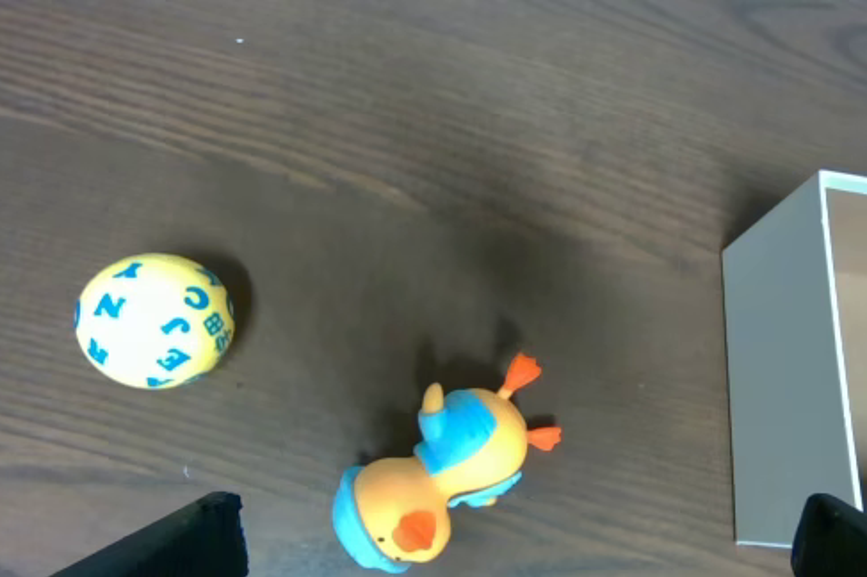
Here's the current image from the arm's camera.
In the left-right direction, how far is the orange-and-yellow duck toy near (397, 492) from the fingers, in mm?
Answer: Lining my fingers up with the orange-and-yellow duck toy near (397, 492) takes a sideways move of 52 mm left.
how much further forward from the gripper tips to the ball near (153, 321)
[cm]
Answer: Depth-wise, along the approach, the ball near (153, 321) lies in front of the fingers by 15.6 cm.
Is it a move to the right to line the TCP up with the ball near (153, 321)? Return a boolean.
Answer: False
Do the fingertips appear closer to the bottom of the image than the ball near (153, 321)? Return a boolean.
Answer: True.
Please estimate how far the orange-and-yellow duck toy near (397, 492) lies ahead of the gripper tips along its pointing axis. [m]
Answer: Along the tool axis, the orange-and-yellow duck toy near (397, 492) sits beyond the tool tip by 0.129 m.
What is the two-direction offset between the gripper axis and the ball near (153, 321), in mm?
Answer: In gripper coordinates, pointing the fingers straight at the ball near (153, 321) calls for a shift of 158 mm left and 39 mm down.
